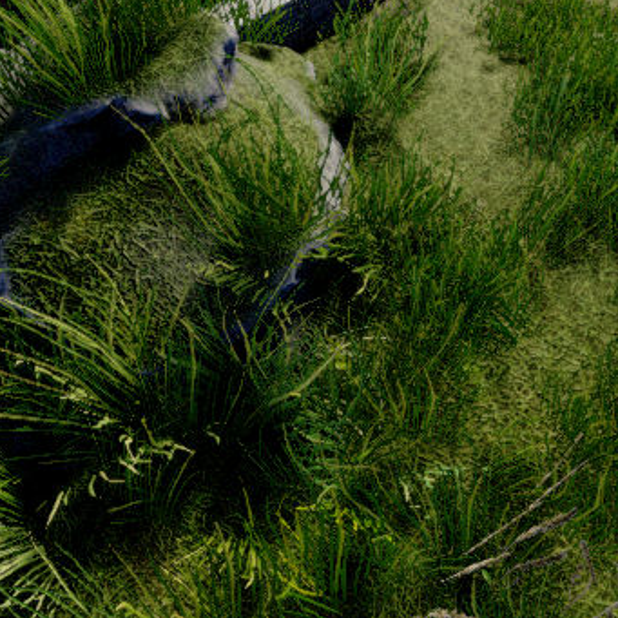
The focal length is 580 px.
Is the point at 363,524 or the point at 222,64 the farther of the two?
the point at 222,64

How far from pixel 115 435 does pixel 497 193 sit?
109 inches

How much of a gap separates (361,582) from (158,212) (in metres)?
2.03

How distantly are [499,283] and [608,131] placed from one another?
5.76 ft

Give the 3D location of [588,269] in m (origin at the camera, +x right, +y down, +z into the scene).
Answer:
(1.74, -0.26, 3.40)

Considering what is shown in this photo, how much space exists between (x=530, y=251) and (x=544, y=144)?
48.7 inches

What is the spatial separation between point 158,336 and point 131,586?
106 cm

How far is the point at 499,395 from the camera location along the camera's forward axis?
2902 mm

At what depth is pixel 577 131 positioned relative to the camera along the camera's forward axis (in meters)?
4.01

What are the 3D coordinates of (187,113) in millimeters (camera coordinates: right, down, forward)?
(-683, -1148, 3405)

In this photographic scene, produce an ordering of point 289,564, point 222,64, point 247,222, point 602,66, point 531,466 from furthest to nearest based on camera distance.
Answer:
point 602,66 > point 222,64 > point 247,222 > point 531,466 > point 289,564

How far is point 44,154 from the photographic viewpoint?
10.9 feet

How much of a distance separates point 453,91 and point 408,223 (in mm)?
1839

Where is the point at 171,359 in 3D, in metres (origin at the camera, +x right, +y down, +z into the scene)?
(-0.56, 0.20, 2.57)

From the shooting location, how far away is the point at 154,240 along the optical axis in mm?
3096

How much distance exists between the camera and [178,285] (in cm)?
301

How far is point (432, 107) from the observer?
4536mm

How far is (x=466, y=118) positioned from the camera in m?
4.43

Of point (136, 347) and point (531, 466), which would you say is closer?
point (531, 466)

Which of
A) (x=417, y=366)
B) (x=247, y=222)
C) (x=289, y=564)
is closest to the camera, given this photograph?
(x=289, y=564)

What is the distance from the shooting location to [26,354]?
3.07 m

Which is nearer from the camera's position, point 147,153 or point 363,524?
point 363,524

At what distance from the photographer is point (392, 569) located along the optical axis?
2.30 meters
